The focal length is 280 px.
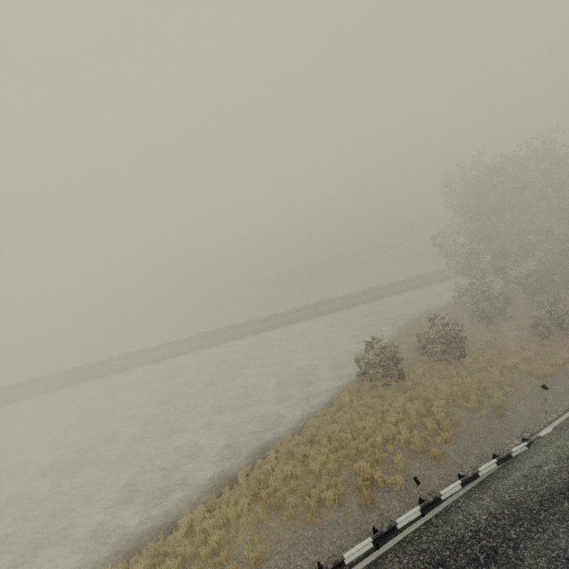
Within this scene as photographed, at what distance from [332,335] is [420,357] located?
1177cm

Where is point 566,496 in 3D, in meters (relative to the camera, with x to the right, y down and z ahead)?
(9.40, 7.06, 9.48)

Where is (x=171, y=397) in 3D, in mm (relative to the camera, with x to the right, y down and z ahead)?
(-9556, 9556, 23984)

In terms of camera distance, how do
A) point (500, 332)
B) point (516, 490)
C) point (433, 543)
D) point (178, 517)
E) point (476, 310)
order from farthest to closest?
point (476, 310) > point (500, 332) > point (178, 517) > point (516, 490) > point (433, 543)

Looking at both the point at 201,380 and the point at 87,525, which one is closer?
the point at 87,525

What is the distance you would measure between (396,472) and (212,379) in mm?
18097

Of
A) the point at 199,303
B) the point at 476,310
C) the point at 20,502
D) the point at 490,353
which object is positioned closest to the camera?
the point at 20,502

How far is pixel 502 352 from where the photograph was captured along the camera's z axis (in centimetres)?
1984

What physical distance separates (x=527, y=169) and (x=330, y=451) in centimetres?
2906

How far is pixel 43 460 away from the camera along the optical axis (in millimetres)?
18594

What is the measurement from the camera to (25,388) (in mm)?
29922

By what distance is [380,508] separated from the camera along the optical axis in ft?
34.5

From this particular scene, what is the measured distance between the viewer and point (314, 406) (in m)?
18.4

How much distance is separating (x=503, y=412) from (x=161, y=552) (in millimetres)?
15924

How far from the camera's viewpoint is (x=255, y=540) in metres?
10.0

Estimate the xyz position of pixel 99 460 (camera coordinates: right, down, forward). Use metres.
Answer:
(-11.27, 10.73, 17.30)

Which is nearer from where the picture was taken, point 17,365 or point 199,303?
point 17,365

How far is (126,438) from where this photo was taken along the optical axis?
19.1 metres

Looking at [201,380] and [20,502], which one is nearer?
[20,502]
